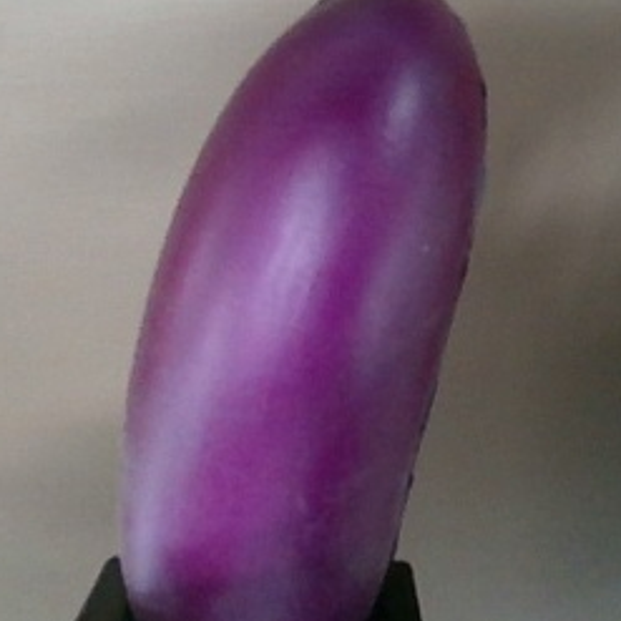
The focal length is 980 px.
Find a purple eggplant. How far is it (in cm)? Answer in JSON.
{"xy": [318, 247], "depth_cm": 10.8}
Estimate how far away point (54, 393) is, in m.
0.220
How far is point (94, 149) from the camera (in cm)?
19.9
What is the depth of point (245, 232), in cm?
11.1
